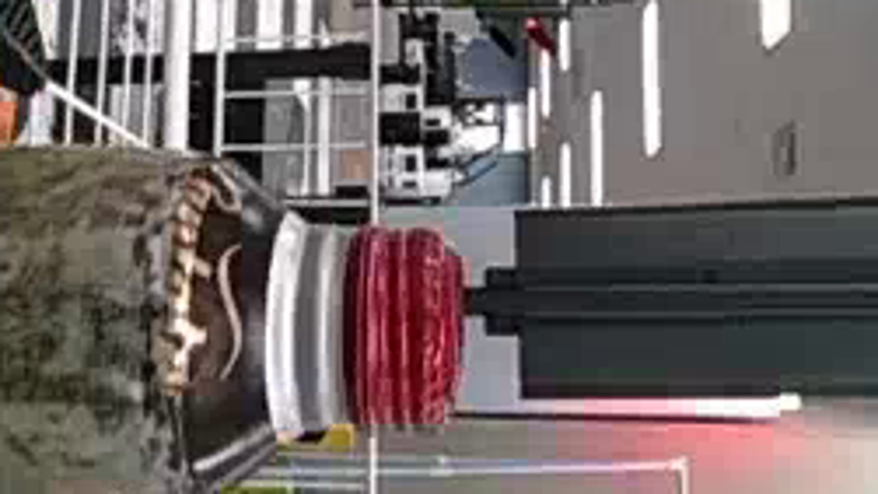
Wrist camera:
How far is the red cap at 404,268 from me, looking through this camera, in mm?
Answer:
127 mm
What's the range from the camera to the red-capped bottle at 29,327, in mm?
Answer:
114 mm
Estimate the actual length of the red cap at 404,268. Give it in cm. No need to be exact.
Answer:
3 cm
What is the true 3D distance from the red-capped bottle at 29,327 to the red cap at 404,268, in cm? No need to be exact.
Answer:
6 cm
